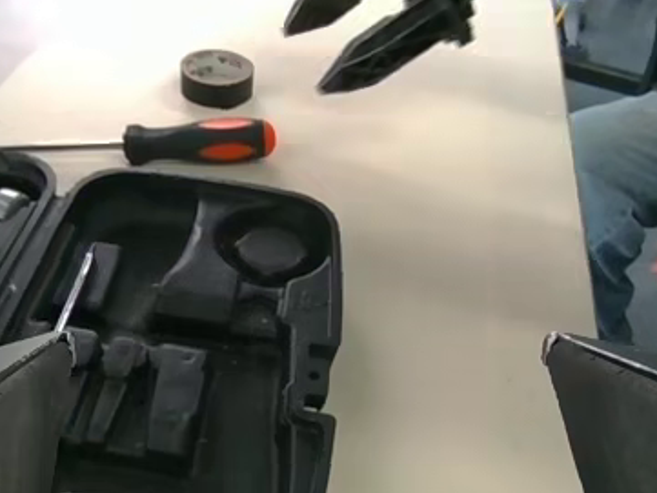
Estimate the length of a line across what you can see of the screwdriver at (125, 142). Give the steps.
Actual size ≈ 15.5 cm
Endpoints: (22, 144), (275, 140)
Apparent size = √((275 - 22)² + (144 - 140)²) = 253 px
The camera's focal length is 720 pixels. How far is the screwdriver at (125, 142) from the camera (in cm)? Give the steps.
Depth = focal length · actual size / apparent size = 720 · 15.5 / 253 = 44.1 cm
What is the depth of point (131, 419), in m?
0.28
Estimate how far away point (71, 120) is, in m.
0.46
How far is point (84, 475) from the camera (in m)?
0.27
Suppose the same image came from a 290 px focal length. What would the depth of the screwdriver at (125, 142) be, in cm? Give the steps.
Depth = focal length · actual size / apparent size = 290 · 15.5 / 253 = 17.8 cm
